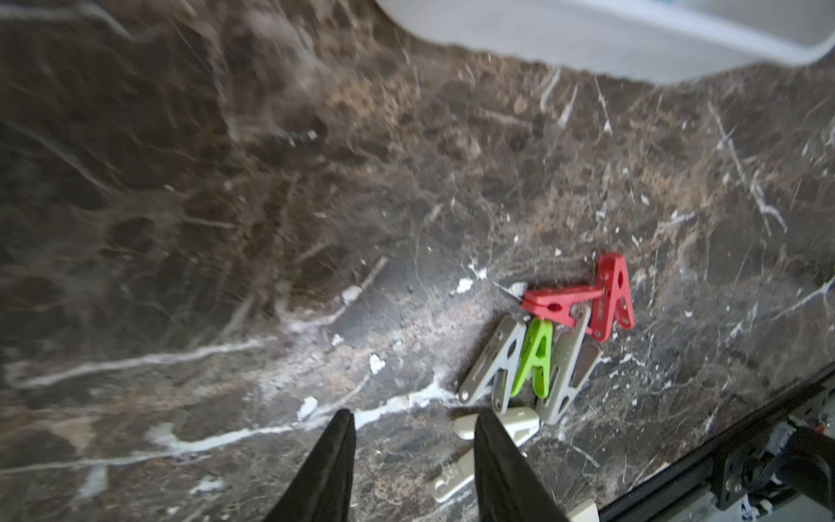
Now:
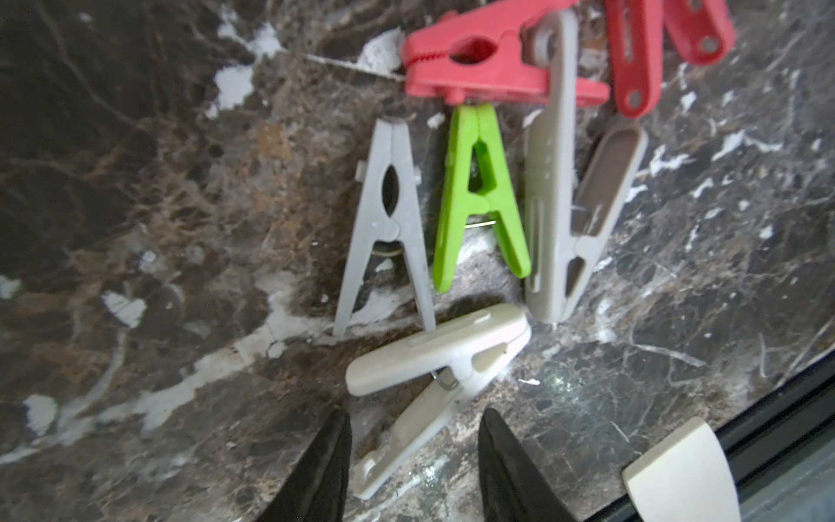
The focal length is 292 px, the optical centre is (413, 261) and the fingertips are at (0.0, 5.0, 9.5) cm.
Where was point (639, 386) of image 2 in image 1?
[569, 471]
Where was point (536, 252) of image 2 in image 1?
[551, 388]
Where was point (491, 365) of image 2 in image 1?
[520, 439]
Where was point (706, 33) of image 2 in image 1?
[626, 318]
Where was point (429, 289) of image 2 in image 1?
[509, 394]
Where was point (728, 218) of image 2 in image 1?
[621, 390]
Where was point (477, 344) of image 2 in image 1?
[519, 426]
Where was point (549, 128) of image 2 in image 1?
[571, 341]
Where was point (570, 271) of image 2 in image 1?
[563, 401]
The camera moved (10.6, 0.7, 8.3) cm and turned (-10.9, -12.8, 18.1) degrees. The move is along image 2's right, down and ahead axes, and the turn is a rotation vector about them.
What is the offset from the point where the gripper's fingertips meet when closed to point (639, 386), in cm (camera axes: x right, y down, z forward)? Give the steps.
Same point in image 1: (569, 471)
Lens distortion: small
With the camera's turn undone = (569, 471) rotated by (10.9, 12.8, -18.1) degrees = (700, 355)
Disparity in x = 700 - 639 = 61 px
Pixels from centre = 700 - 413 = 287 px
Depth = (focal length * move right - pixels from centre * move ahead) / disparity = (292 * 10.6 - 287 * 8.3) / 61 = (3095.2 - 2382.1) / 61 = 713.1 / 61 = 11.7 cm
Right of the camera ~ 9.1 cm
Down from the camera ~ 4.8 cm
From the fingertips = (right, down, depth) - fingertips = (9.1, 4.8, 11.7) - (0.0, 5.0, 9.5) = (9.1, -0.2, 2.2) cm
Is that point where the fingertips would close? no
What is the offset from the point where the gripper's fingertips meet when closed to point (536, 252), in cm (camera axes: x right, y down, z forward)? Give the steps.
Same point in image 1: (551, 388)
Lens distortion: small
With the camera's turn undone = (551, 388) rotated by (10.9, 12.8, -18.1) degrees = (660, 278)
Disparity in x = 660 - 536 = 124 px
Pixels from centre = 660 - 413 = 247 px
Depth = (focal length * move right - pixels from centre * move ahead) / disparity = (292 * 10.6 - 247 * 8.3) / 124 = (3095.2 - 2050.1) / 124 = 1045.1 / 124 = 8.4 cm
Right of the camera = (x - centre x) * depth / focal length = (536 - 413) * 8.4 / 292 = 3.5 cm
Down from the camera = (y - centre y) * depth / focal length = (252 - 261) * 8.4 / 292 = -0.3 cm
From the fingertips = (right, down, depth) - fingertips = (3.5, -0.3, 8.4) - (0.0, 5.0, 9.5) = (3.5, -5.3, -1.1) cm
Is that point where the fingertips would close? no
